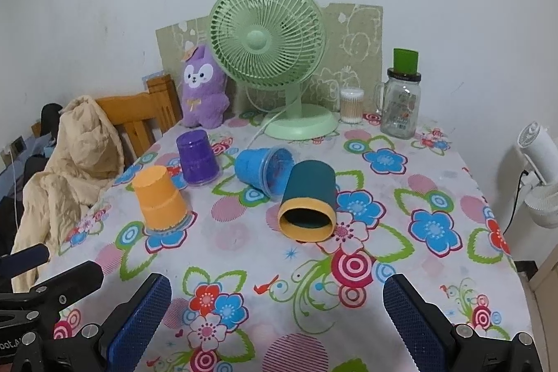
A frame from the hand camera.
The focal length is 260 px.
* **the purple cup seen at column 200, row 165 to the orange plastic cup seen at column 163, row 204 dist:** 4.1in
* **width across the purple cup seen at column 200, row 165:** 2.2in
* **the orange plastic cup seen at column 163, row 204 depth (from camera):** 12.4in
